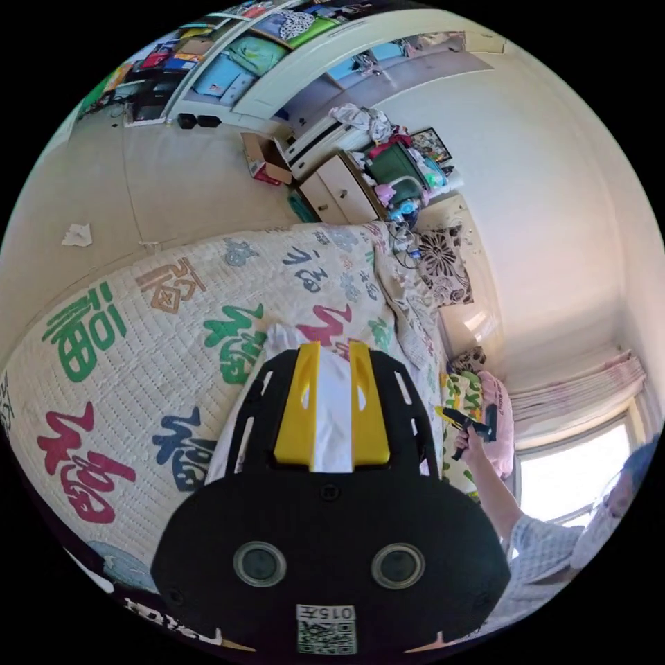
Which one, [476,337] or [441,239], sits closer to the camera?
[441,239]

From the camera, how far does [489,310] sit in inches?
58.75

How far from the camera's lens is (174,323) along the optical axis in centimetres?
18.5

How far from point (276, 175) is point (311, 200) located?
0.992ft

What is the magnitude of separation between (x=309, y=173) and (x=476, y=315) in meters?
1.86

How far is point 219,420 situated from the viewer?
197mm

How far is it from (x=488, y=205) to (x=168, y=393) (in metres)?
2.10

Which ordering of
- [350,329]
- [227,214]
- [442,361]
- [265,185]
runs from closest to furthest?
[350,329]
[227,214]
[265,185]
[442,361]

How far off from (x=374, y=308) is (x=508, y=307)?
1769 millimetres

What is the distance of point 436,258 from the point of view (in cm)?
117.1

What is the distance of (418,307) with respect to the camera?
1.05 meters

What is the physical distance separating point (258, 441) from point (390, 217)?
140.2 centimetres

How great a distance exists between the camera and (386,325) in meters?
0.62

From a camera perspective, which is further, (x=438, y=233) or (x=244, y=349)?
(x=438, y=233)

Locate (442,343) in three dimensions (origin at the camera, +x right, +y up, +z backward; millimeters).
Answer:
(971, -49, -1600)

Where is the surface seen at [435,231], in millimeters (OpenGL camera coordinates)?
(722, 765, -1163)

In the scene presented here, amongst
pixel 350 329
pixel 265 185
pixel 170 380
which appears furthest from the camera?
pixel 265 185

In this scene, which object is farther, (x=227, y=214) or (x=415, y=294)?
(x=415, y=294)

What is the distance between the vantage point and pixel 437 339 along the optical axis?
4.456ft

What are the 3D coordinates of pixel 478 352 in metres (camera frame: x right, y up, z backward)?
(1.372, -0.131, -1.560)

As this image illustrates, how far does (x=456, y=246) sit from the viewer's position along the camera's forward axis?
1.17 m

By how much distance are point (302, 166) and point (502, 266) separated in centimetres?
184.7

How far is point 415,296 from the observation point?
1050mm
